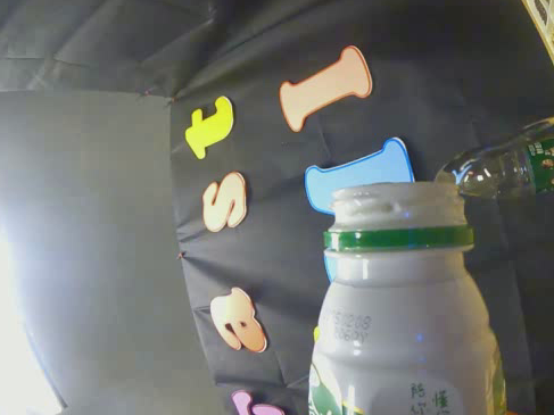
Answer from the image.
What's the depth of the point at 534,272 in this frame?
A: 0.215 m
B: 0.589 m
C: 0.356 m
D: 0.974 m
B
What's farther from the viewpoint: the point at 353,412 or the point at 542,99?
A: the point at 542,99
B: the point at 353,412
A
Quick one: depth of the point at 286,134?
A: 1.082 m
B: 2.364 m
A
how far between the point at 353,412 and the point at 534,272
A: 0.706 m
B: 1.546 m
A
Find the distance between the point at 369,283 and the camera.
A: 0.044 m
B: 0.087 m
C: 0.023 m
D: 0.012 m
B
